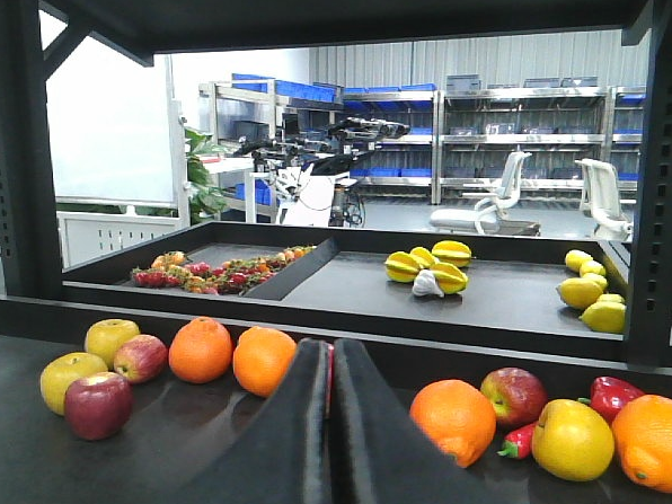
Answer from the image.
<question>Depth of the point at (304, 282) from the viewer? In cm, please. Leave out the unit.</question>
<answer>134.2</answer>
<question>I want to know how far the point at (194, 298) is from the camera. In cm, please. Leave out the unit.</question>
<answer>101.3</answer>
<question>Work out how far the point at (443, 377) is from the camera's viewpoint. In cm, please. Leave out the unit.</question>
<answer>79.2</answer>
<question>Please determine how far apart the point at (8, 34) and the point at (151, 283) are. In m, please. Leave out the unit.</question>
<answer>0.587</answer>
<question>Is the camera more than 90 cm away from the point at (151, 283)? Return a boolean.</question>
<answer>true</answer>
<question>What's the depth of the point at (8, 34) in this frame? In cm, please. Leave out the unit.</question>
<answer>94.4</answer>
